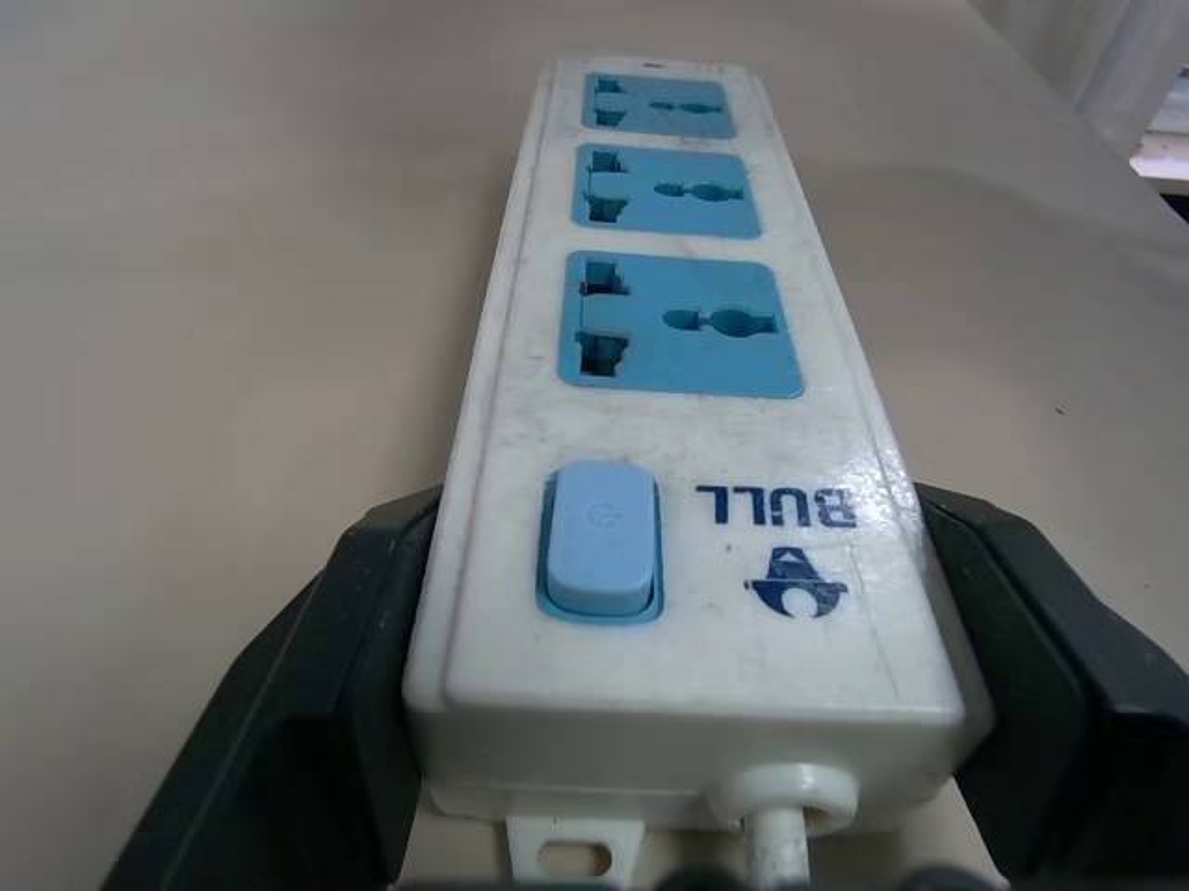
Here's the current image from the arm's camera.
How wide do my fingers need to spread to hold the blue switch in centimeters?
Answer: 1.2
